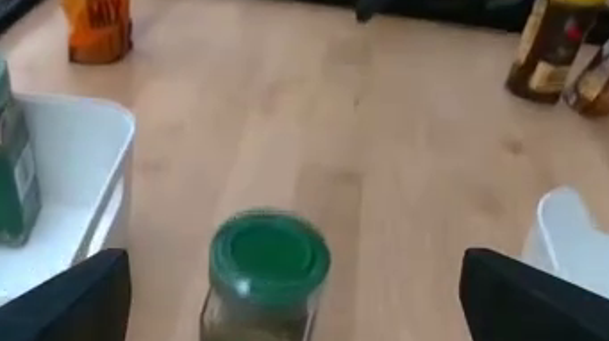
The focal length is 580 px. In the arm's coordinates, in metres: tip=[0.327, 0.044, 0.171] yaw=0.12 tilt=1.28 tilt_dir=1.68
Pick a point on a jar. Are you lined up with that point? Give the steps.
Jar: pixel (263, 324)
Where the gripper would land, going straight down: below the image
Offset right in the image ≈ 0.003 m
Offset up in the image ≈ 0.059 m
Image right, in the arm's axes = (cos(yaw), sin(yaw)) = (cos(0.12), sin(0.12)) = (0.993, 0.120)
Image up, in the arm's axes = (-sin(yaw), cos(yaw)) = (-0.120, 0.993)
Move = offset right * image right + offset up * image up = 0.003 * (0.993, 0.120) + 0.059 * (-0.120, 0.993) = (-0.004, 0.059) m
Goal = tip + move = (0.327, 0.044) + (-0.004, 0.059) = (0.323, 0.103) m
Distance to move = sqrt((-0.004)^2 + 0.059^2) = 0.059 m
Lined up (within 0.02 m)? 0.059 >= 0.02, so no
